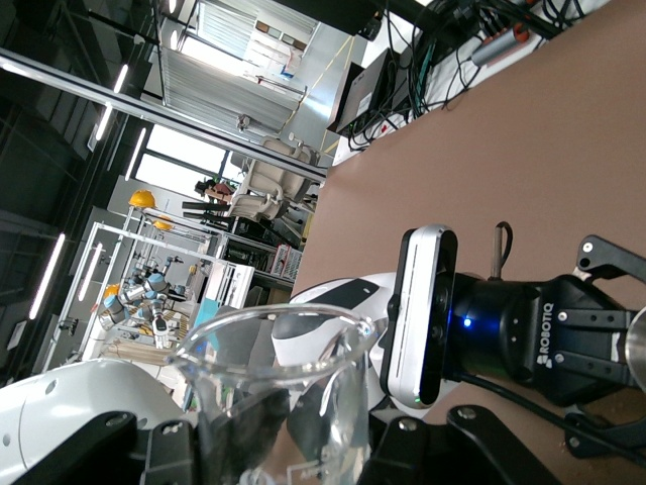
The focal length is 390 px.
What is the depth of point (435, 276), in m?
0.226
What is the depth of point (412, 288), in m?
0.235
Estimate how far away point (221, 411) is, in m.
0.096
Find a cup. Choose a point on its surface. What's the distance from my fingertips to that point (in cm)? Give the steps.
Where the fingertips would meet: at (299, 386), depth ~ 16.4 cm
Cup: at (275, 373), depth ~ 9.8 cm
Ahead = object depth - fingertip depth = 9.8 - 16.4 = -6.6 cm
Right of the fingertips ~ -0.2 cm
Down from the fingertips ~ -2.7 cm
Straight-line distance = sqrt(ahead**2 + right**2 + down**2) = sqrt((-6.6)**2 + (-0.2)**2 + (-2.7)**2) = 7.1 cm
